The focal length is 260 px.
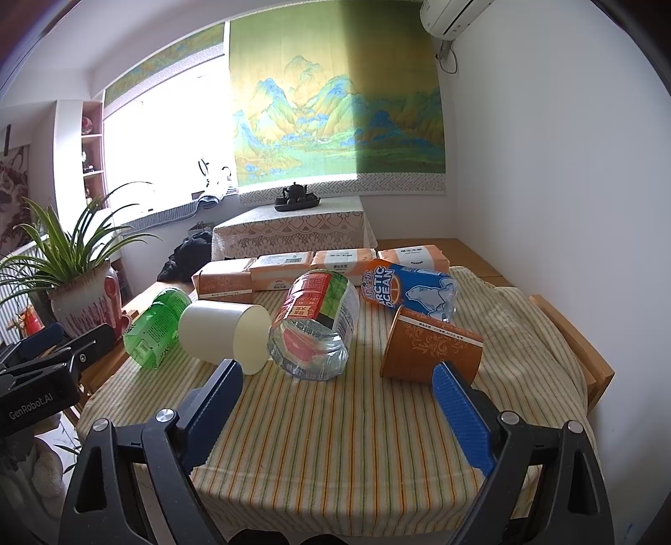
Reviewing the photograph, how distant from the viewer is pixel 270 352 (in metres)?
0.252

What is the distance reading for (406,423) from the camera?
0.653 feet

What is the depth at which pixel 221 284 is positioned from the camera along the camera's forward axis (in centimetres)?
37.2

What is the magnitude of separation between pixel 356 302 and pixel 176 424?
0.243 meters

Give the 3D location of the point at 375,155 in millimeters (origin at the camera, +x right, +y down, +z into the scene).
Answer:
(256, -914, 1565)

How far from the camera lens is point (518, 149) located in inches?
32.12

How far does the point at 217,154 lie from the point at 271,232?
3.822ft

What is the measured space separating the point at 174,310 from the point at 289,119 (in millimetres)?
1662

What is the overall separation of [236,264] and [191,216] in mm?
1702

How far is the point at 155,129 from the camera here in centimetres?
159.8

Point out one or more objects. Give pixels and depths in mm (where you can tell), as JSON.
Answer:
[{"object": "clear red-label bottle", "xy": [317, 325]}, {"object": "blue Arctic Ocean bottle", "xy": [411, 291], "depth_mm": 318}]

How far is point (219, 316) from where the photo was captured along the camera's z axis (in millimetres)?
246

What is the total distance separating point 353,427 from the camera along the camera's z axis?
20.2 cm

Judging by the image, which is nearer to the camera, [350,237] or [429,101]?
[350,237]

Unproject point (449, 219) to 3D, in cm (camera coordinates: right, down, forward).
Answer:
(82.4, -52.6, 172.9)

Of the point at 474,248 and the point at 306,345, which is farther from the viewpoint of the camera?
the point at 474,248

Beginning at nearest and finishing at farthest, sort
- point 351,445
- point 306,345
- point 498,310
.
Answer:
point 351,445
point 306,345
point 498,310

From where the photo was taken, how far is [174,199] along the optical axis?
7.026 feet
